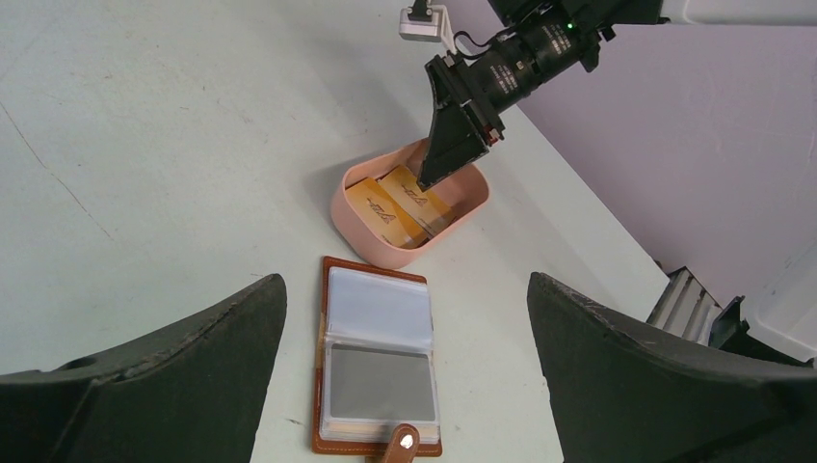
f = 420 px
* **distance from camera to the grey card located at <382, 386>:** 314mm
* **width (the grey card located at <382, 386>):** 51mm
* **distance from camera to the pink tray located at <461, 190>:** 482mm
